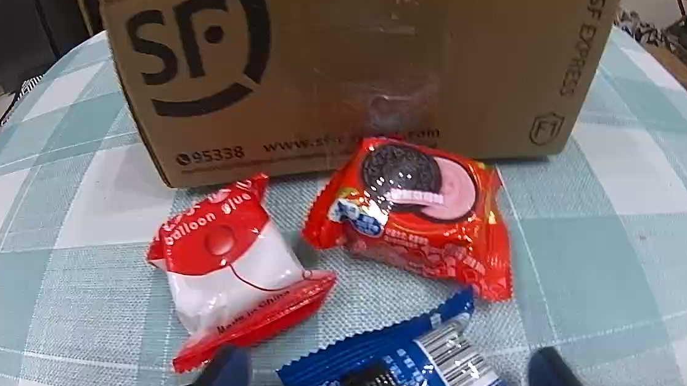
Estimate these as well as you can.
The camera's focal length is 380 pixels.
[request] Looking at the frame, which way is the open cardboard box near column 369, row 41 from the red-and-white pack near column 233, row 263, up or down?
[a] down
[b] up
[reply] b
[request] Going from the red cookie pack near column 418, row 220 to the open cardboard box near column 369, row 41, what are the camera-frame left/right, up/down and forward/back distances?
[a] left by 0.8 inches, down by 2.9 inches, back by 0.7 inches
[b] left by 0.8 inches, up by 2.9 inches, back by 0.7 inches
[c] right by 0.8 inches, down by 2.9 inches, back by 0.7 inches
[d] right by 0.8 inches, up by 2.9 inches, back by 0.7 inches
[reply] b
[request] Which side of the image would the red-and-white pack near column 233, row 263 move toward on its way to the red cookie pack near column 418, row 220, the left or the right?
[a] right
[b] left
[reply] a
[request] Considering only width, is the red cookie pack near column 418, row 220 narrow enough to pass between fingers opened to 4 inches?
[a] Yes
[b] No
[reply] a
